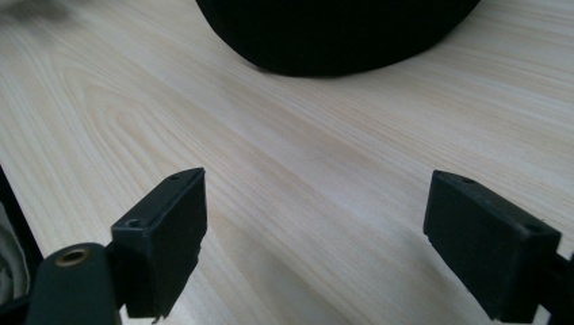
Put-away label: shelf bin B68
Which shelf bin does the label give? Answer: Bin B68
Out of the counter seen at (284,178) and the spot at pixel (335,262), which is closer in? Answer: the spot at pixel (335,262)
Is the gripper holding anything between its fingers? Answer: No, there is nothing between the gripper's fingers.
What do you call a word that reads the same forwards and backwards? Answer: A palindrome
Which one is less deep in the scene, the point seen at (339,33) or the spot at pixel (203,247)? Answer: the spot at pixel (203,247)
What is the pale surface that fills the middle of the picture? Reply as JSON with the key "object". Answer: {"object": "wood-grain tabletop"}
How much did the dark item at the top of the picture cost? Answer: Can't tell from the photo.
